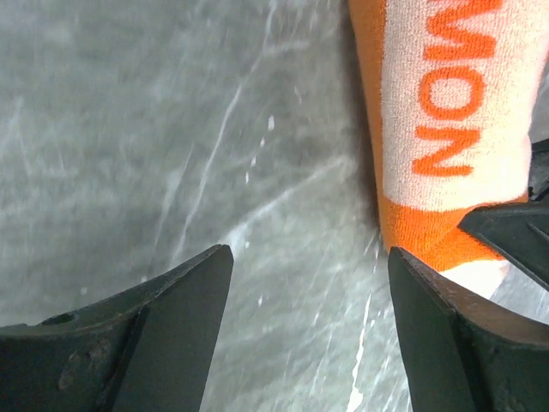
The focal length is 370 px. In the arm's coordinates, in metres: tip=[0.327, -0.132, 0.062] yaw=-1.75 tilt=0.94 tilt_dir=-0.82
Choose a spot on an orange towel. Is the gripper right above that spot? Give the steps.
Orange towel: at (454, 53)
Where the gripper would land: (243, 226)
Gap right in the image: about 0.067 m
Gap up in the image: about 0.082 m
Image right, in the arm's axes = (cos(yaw), sin(yaw)) = (cos(-1.75), sin(-1.75)) = (-0.178, -0.984)
Image up, in the arm's axes = (-sin(yaw), cos(yaw)) = (0.984, -0.178)
Move = gap right * image right + gap up * image up = 0.067 * (-0.178, -0.984) + 0.082 * (0.984, -0.178) = (0.069, -0.081) m
Goal = tip + move = (0.327, -0.132) + (0.069, -0.081) = (0.396, -0.213) m
Length of the move = sqrt(0.069^2 + (-0.081)^2) = 0.106 m
Lined up (within 0.02 m)? 0.106 >= 0.02, so no
